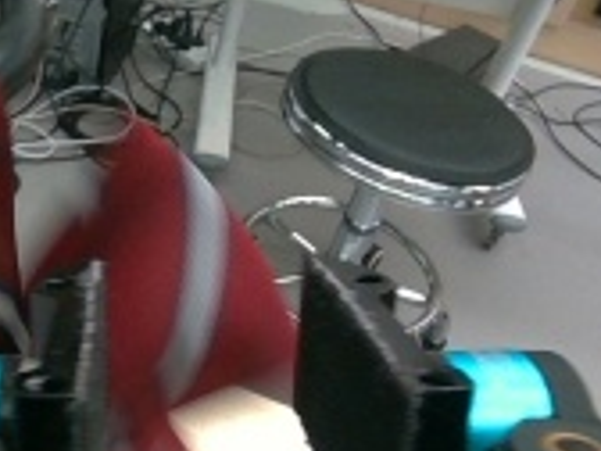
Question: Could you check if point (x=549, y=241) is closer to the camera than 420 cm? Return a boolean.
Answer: True

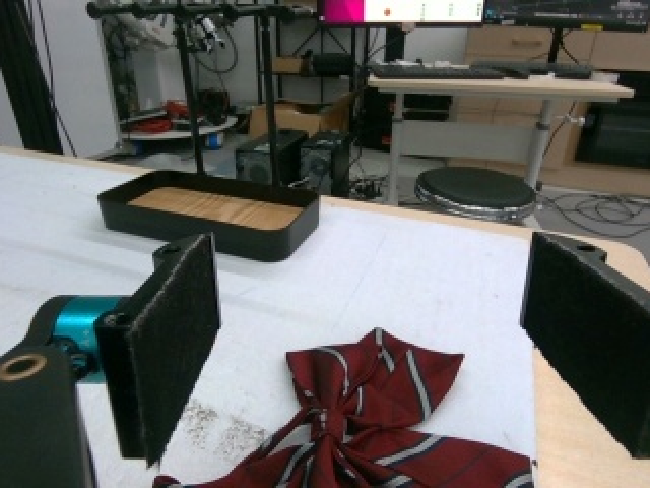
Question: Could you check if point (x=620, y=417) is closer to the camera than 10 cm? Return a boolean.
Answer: True

